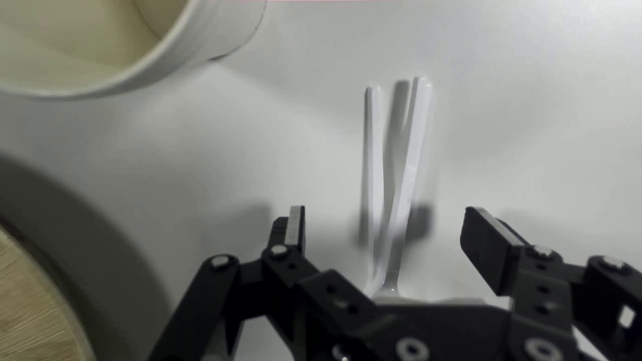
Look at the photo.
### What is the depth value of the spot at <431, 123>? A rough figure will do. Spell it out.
seventeen centimetres

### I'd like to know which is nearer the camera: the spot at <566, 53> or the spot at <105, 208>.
the spot at <566, 53>

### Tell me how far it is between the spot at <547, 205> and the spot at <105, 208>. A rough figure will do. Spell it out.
twenty-four centimetres

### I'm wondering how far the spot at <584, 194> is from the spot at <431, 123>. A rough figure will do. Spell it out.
nine centimetres

